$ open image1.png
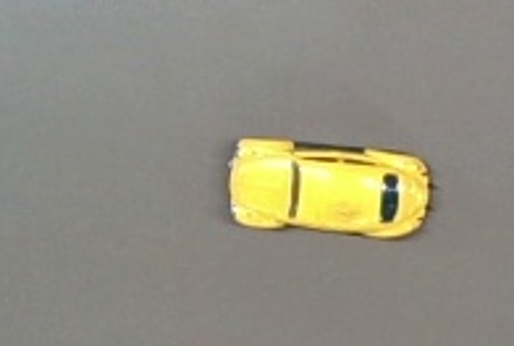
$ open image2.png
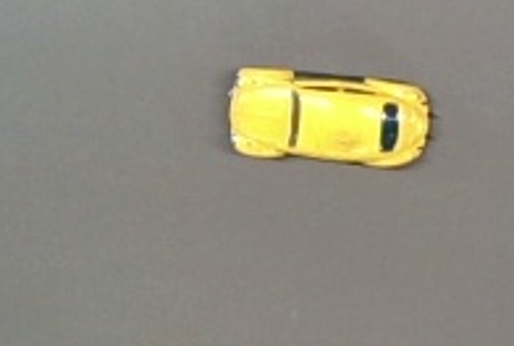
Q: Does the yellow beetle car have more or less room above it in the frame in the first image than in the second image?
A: more
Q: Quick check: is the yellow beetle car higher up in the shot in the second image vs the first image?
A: yes
